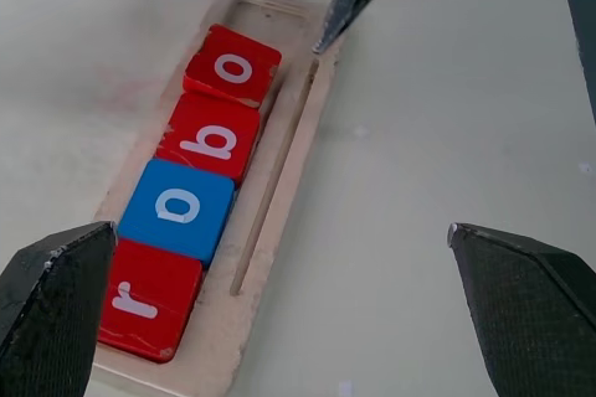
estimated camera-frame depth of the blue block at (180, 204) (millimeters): 158
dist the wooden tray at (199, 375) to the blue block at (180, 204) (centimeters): 5.3
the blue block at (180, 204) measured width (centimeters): 3.1
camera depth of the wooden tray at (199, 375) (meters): 0.140
